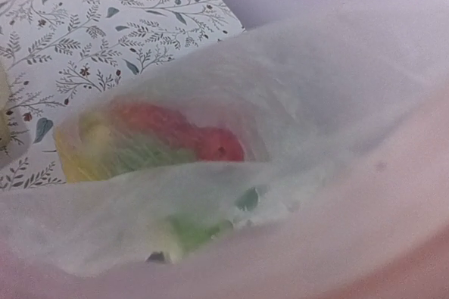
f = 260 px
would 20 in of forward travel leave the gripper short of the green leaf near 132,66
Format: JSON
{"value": false}

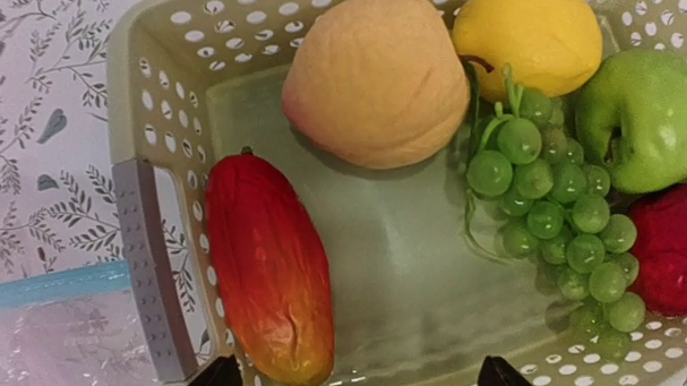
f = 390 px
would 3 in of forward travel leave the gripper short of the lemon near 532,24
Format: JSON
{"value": true}

